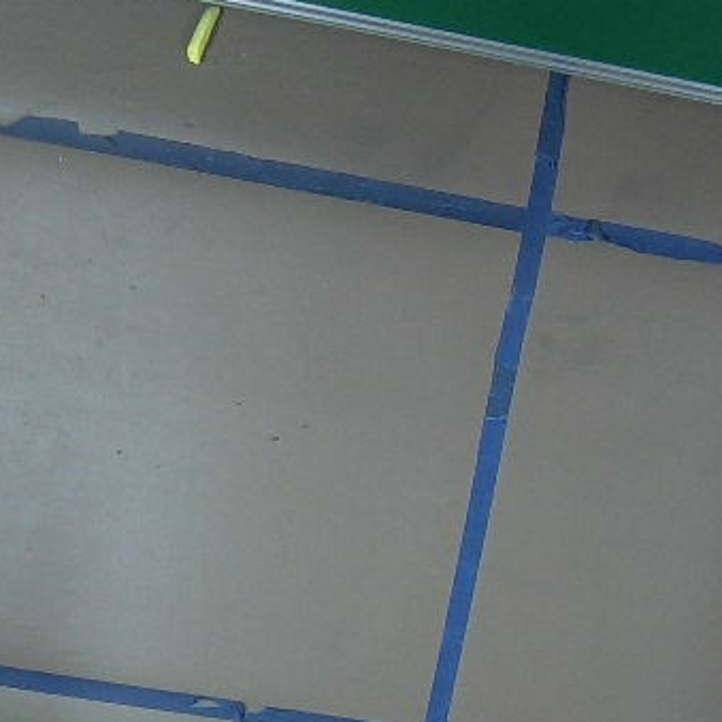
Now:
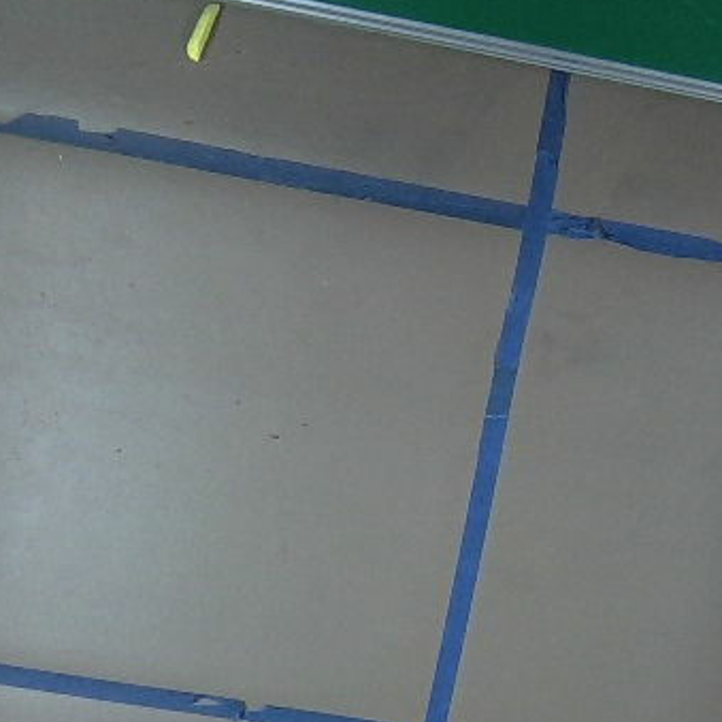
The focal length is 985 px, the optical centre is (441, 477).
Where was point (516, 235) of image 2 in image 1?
[515, 237]
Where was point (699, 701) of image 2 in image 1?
[698, 702]
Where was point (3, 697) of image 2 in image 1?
[3, 698]
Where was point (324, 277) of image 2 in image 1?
[324, 279]
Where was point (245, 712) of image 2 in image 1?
[245, 713]
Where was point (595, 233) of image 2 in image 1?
[594, 235]
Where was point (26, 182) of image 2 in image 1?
[27, 184]
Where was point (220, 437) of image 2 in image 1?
[220, 439]
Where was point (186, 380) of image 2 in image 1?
[186, 381]
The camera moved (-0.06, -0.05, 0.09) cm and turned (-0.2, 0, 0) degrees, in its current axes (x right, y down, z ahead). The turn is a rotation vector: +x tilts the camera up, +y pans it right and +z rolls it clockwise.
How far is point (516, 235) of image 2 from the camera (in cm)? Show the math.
Match in image 1: (515, 237)
Lens distortion: small
Without the rotation = (515, 237) rotated by (0.2, 0, 0) degrees = (515, 233)
Parallax in y = 233 - 235 = -2 px, too small to triangulate
Depth ≈ 41.4 cm
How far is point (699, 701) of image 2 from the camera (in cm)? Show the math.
Match in image 1: (698, 702)
Lens distortion: small
Without the rotation = (698, 702) rotated by (0.2, 0, 0) degrees = (698, 698)
Parallax in y = 698 - 701 = -3 px, too small to triangulate
Depth ≈ 46.3 cm
